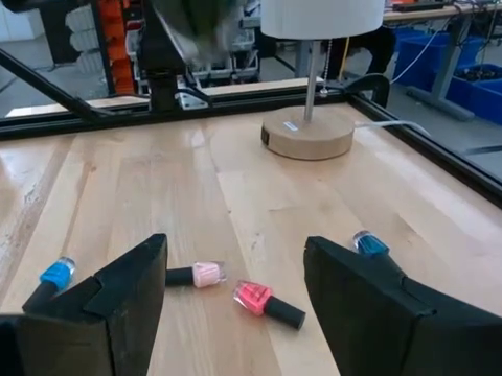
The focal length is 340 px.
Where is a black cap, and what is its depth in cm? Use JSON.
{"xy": [278, 309], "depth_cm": 27.4}
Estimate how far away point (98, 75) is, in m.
2.750
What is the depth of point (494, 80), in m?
2.533
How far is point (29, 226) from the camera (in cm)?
40.9
